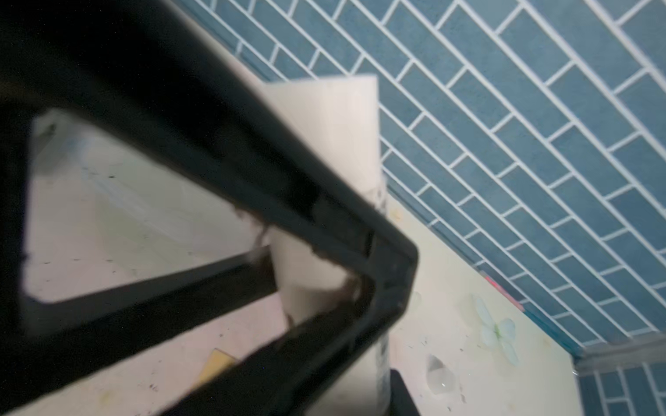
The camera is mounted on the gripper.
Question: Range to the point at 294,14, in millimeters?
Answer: The depth is 468 mm.

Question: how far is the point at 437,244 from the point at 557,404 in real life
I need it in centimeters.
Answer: I'd say 31.1 cm.

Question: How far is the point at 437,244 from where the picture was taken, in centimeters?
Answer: Somewhere near 52.7 cm.

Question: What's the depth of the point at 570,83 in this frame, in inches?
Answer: Its depth is about 14.7 in.

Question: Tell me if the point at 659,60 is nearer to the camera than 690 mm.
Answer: Yes.

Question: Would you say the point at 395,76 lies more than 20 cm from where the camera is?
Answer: Yes.

